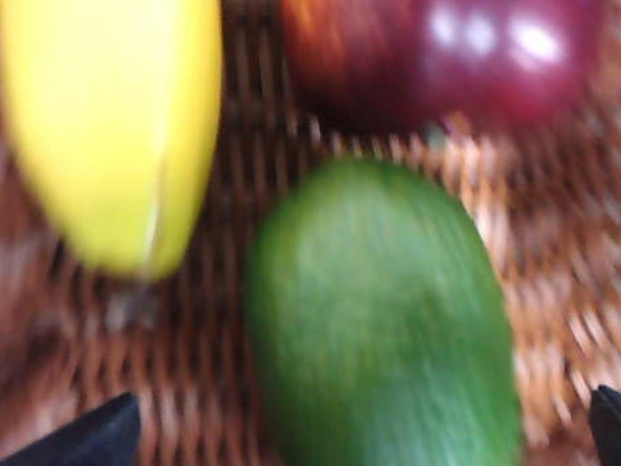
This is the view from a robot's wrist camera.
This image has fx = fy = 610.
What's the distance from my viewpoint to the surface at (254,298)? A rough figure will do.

5 inches

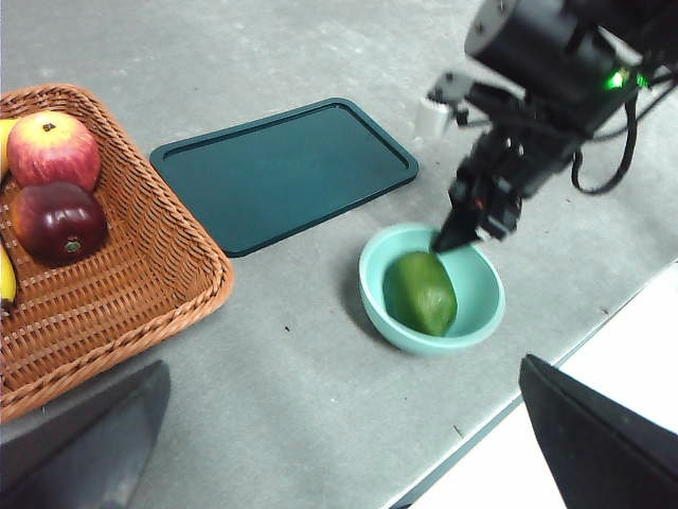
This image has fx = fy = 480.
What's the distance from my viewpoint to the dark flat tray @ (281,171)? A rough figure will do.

20 inches

